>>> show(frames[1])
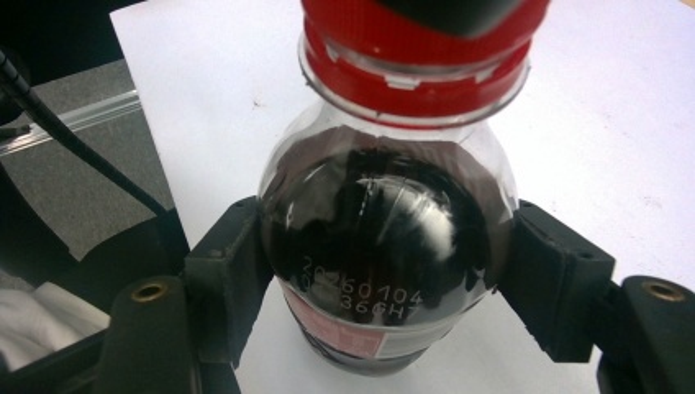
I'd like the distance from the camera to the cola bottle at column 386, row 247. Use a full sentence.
The cola bottle at column 386, row 247 appears at a camera distance of 2.9 inches.
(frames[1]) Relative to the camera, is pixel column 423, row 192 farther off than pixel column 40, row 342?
no
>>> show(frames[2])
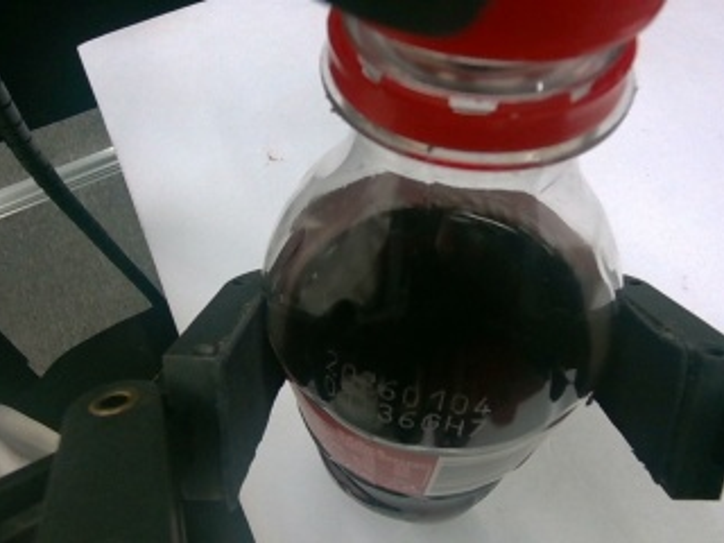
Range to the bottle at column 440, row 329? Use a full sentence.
From the viewpoint of this photo, the bottle at column 440, row 329 is 2.8 inches away.
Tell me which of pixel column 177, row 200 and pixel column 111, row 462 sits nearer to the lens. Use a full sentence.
Of pixel column 177, row 200 and pixel column 111, row 462, the camera is closer to pixel column 111, row 462.
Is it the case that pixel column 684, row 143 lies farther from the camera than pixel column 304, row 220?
yes
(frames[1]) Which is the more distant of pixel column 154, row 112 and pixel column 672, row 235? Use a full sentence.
Comparing pixel column 154, row 112 with pixel column 672, row 235, the object at greater depth is pixel column 154, row 112.
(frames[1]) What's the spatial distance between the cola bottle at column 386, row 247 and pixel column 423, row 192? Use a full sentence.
From the cola bottle at column 386, row 247 to pixel column 423, row 192 it is 0.5 inches.
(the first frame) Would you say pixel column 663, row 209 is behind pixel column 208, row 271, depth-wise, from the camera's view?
yes
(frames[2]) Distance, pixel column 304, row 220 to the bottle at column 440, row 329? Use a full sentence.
A string stretched from pixel column 304, row 220 to the bottle at column 440, row 329 would measure 1.1 inches.
